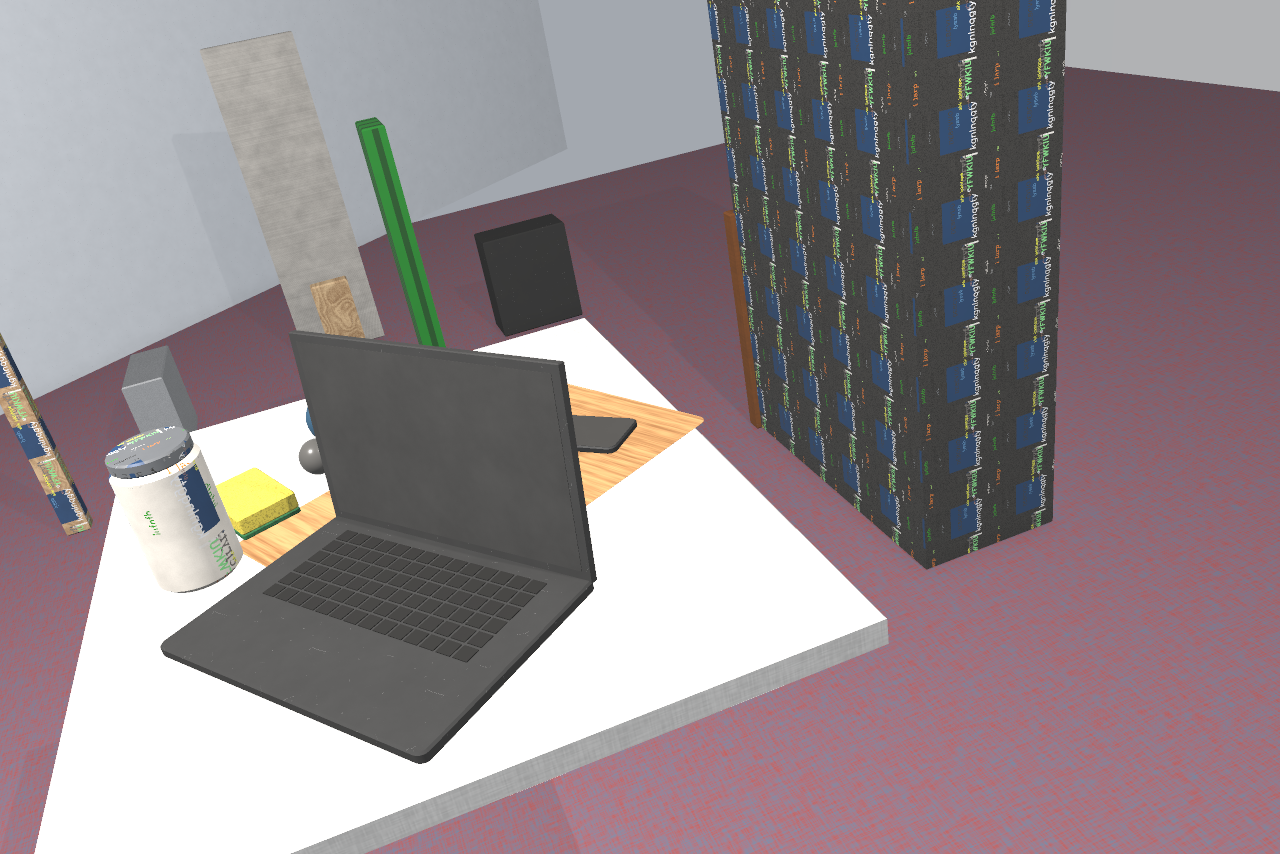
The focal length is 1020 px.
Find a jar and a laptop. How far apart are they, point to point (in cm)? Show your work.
Jar: at (174, 509), depth ≈ 97.3 cm
Laptop: at (413, 545), depth ≈ 100.4 cm
Gap across the image ≈ 22.5 cm
Depth gap = 100.4 - 97.3 = 3.1 cm
Distance = sqrt(gap across the image^2 + depth gap^2) = sqrt(22.5^2 + 3.1^2) = 22.7 cm
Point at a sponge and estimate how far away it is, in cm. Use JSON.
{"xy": [256, 502], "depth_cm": 110.7}
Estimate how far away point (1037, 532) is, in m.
2.183
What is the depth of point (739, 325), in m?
2.679
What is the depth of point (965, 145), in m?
1.760
